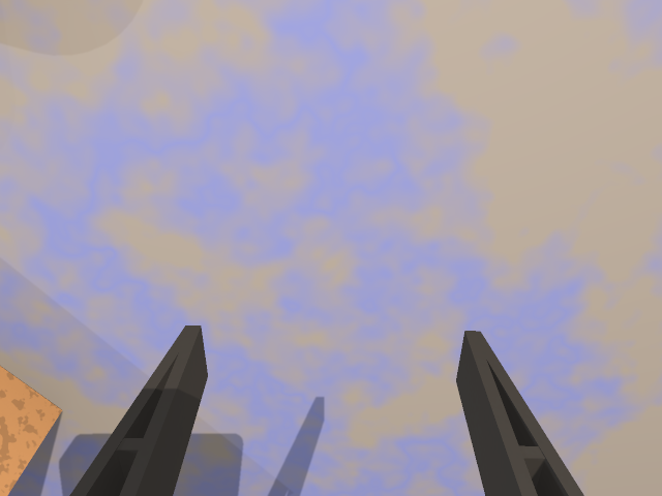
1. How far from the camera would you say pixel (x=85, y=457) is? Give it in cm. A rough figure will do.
24 cm.
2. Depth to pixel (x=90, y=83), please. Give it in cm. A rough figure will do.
16 cm.
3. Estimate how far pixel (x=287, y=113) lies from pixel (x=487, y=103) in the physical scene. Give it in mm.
61 mm.
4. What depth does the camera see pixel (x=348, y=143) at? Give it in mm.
166 mm.
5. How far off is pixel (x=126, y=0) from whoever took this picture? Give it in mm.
148 mm.
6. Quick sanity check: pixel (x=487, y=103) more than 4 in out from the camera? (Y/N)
Y.
